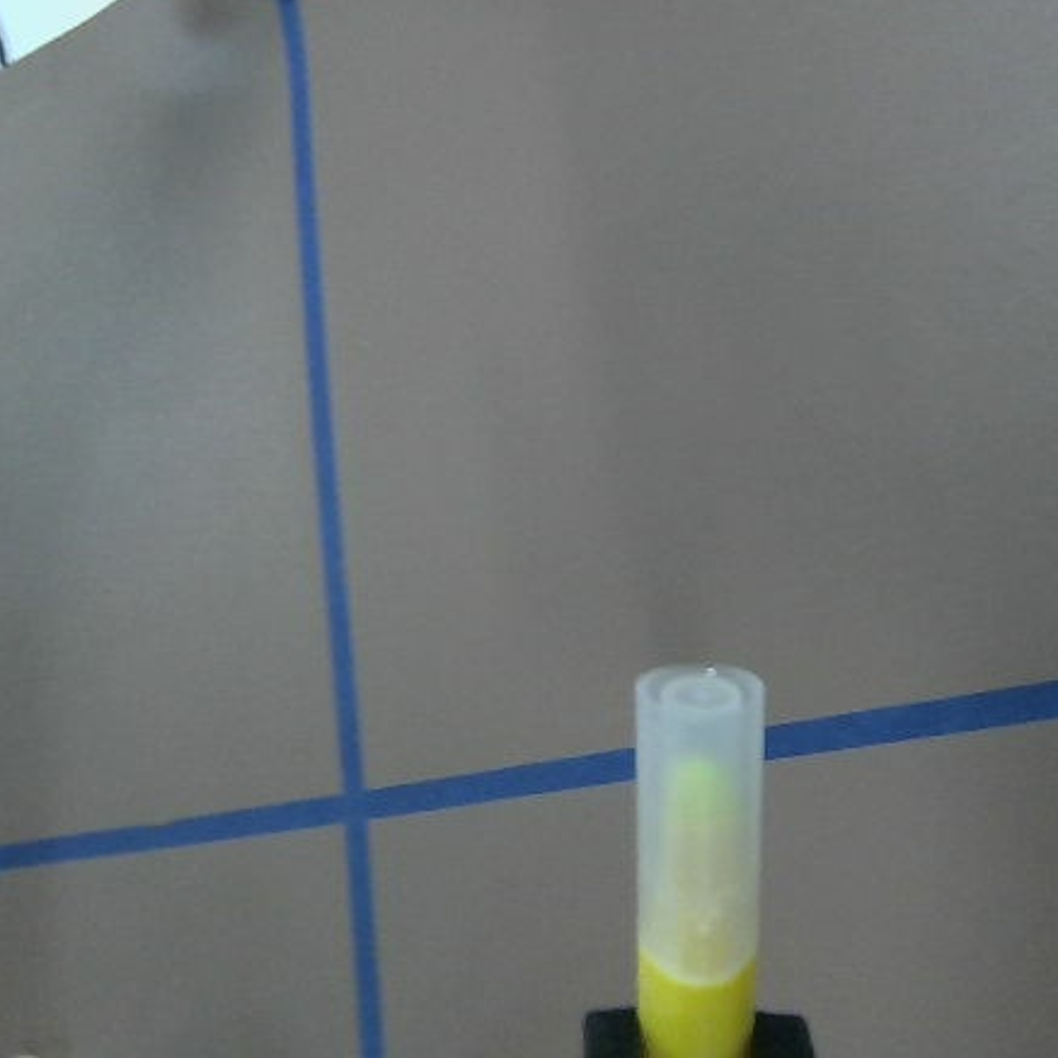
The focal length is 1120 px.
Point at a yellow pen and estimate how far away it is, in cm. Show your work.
Location: (700, 713)
Endpoints: (637, 861), (759, 861)
Apparent size = 759 − 637 = 122 px
Actual size ≈ 2.0 cm
Depth = focal length × actual size / apparent size = 1120 × 2.0 / 122 = 18.4 cm
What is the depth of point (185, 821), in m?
0.43
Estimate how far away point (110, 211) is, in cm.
54.0
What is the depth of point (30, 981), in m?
0.45
